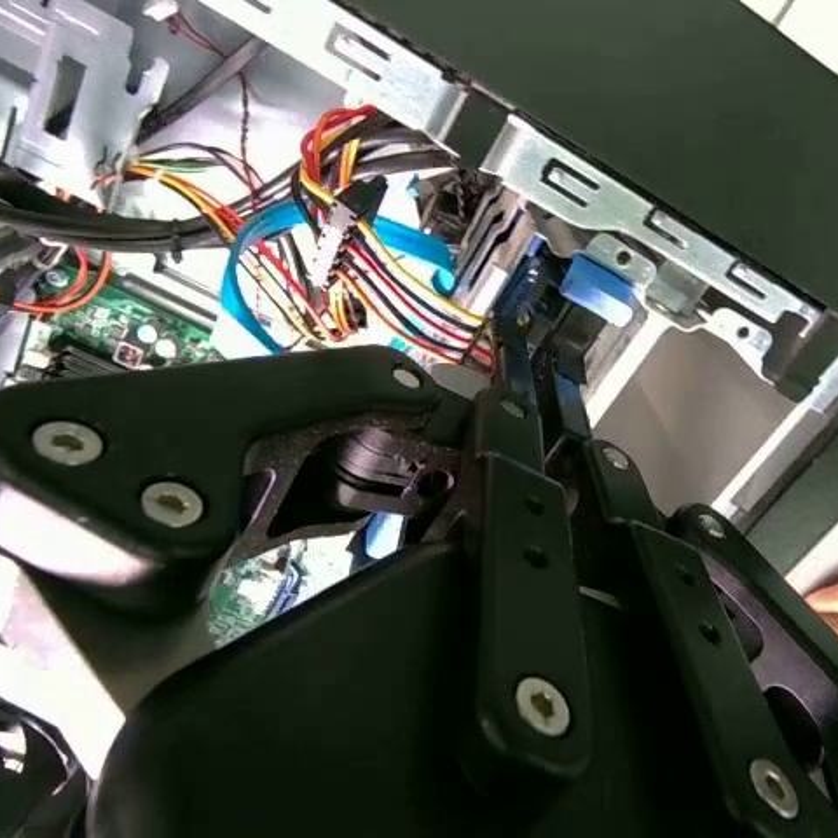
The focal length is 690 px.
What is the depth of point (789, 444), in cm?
17.4
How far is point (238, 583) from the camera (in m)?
0.387
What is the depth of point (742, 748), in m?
0.069
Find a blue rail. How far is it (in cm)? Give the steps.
Position in the image: (603, 287)
Opposite edges: (566, 272), (634, 308)
Apparent size = sqrt((634 - 566)^2 + (308 - 272)^2) = 77 px
True size ≈ 1.8 cm
Distance from the camera = focal length * true size / apparent size = 690 * 1.8 / 77 = 16.1 cm
